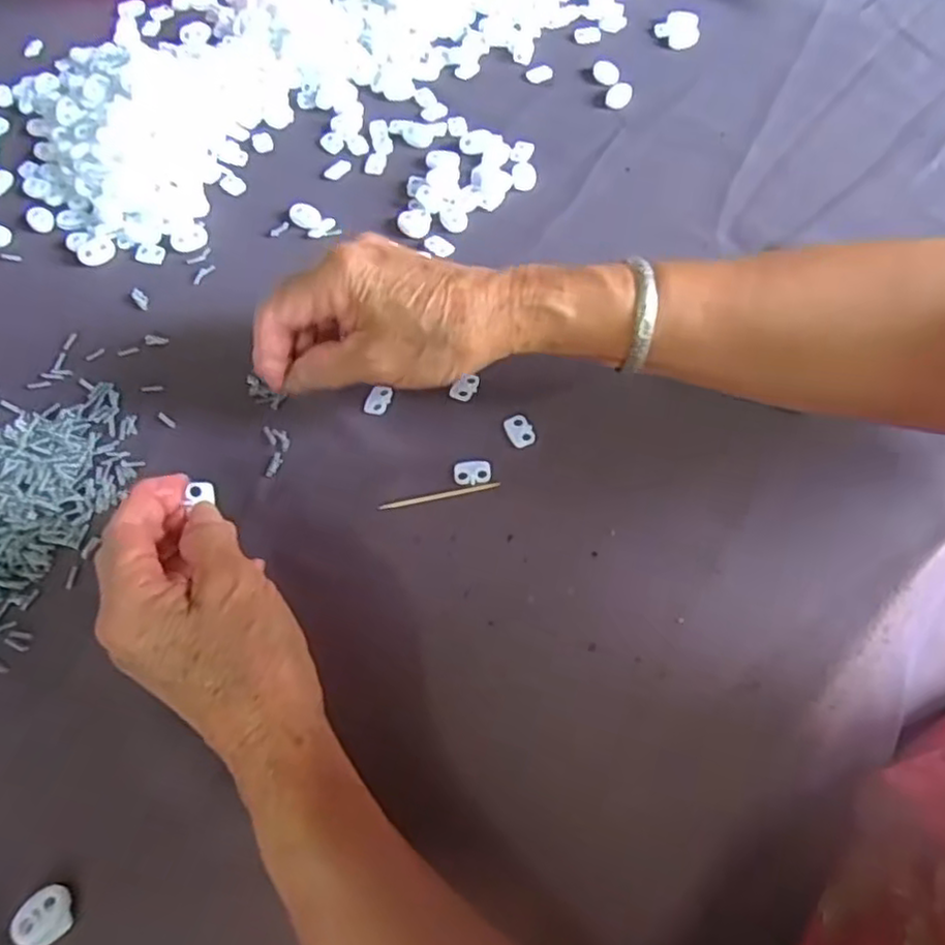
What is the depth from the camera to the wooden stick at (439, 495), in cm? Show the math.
Edge pixels: (378, 509), (500, 484)
Actual size across the line of sight ≈ 6.3 cm
Size in the image = √((500 - 378)² + (509 - 484)²) = 125 px
Focal length ≈ 730 px
Depth = focal length × actual size / size in the image = 730 × 6.3 / 125 = 36.8 cm
